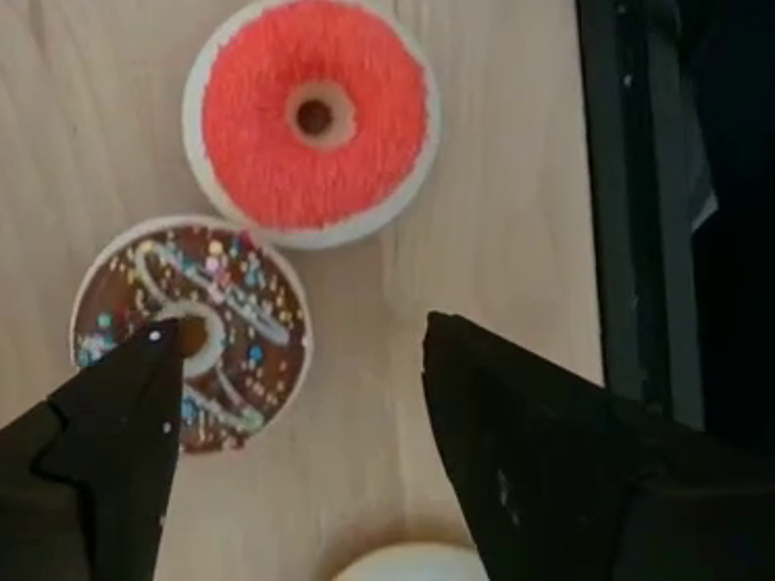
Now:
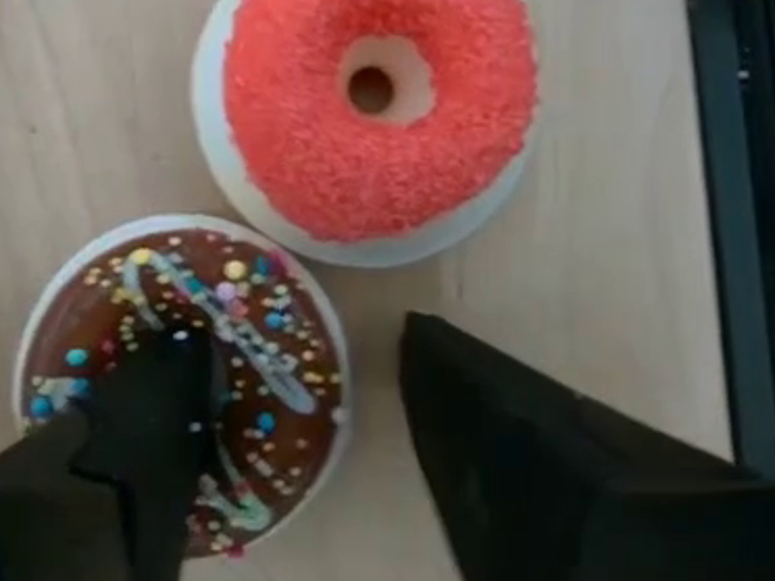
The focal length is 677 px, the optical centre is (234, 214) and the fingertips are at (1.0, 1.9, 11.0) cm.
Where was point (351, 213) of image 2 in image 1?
[286, 214]
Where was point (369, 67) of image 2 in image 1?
[313, 101]
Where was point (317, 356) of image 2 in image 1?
[285, 300]
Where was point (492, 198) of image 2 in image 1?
[396, 202]
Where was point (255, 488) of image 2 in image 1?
[252, 403]
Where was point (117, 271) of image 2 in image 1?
[131, 258]
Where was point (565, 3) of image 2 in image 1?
[483, 29]
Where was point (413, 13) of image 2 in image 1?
[340, 69]
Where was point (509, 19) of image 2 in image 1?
[409, 75]
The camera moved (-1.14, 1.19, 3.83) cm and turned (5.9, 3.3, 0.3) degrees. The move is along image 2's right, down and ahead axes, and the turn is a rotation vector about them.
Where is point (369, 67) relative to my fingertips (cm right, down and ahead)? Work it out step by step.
Match in image 1: (313, 101)
Lens distortion: small
With the camera's turn undone = (313, 101) rotated by (-5.9, -3.3, -0.3) degrees = (273, 172)
Disparity in y = 172 - 67 = 105 px
Pixels from centre = 172 - 214 = -42 px
Depth = (focal length * move down - pixels from centre * move ahead) / disparity = (677 * 1.19 - (-42) * 3.83) / 105 = (805.63 - (-160.86)) / 105 = 966.49 / 105 = 9.2 cm
Right of the camera = (x - centre x) * depth / focal length = (369 - 234) * 9.2 / 677 = 1.8 cm
Down from the camera = (y - centre y) * depth / focal length = (67 - 214) * 9.2 / 677 = -2.0 cm
From the fingertips = (right, down, depth) - fingertips = (1.8, -2.0, 9.2) - (1.0, 1.9, 11.0) = (0.8, -3.9, -1.8) cm
If I closed now, would that point be between the fingertips? no
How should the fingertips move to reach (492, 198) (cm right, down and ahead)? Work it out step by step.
Match in image 1: (396, 202)
Lens distortion: small
With the camera's turn undone = (396, 202) rotated by (-5.9, -3.3, -0.3) degrees = (356, 271)
Disparity in x = 356 - 492 = -136 px
Pixels from centre = 356 - 234 = 122 px
Depth = (focal length * move right - pixels from centre * move ahead) / disparity = (677 * (-1.14) - 122 * 3.83) / (-136) = (-771.78 - 467.26) / (-136) = -1239.04 / (-136) = 9.1 cm
Right of the camera = (x - centre x) * depth / focal length = (492 - 234) * 9.1 / 677 = 3.5 cm
Down from the camera = (y - centre y) * depth / focal length = (198 - 214) * 9.1 / 677 = -0.2 cm
From the fingertips = (right, down, depth) - fingertips = (3.5, -0.2, 9.1) - (1.0, 1.9, 11.0) = (2.5, -2.1, -1.9) cm
If I closed now, would that point be between the fingertips? no
